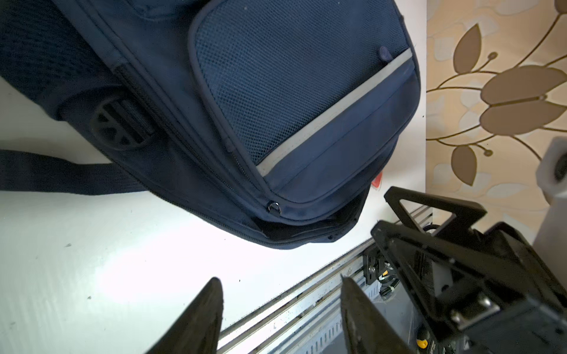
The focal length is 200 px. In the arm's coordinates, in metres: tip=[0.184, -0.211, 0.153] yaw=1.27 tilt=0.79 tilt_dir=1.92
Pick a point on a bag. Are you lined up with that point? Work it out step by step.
Bag: at (247, 106)
Going straight down, the gripper lands at: (194, 227)
Gap right in the image ≈ 0.009 m
Gap up in the image ≈ 0.095 m
Image right, in the arm's axes = (cos(yaw), sin(yaw)) = (cos(1.27), sin(1.27)) = (0.296, 0.955)
Image up, in the arm's axes = (-sin(yaw), cos(yaw)) = (-0.955, 0.296)
Move = gap right × image right + gap up × image up = 0.009 × (0.296, 0.955) + 0.095 × (-0.955, 0.296) = (-0.088, 0.037) m
Target = tip + move = (0.184, -0.211) + (-0.088, 0.037) = (0.096, -0.174) m
Distance to move = √((-0.088)² + 0.037²) = 0.095 m
Lined up (within 0.02 m)? 0.095 ≥ 0.02, so no
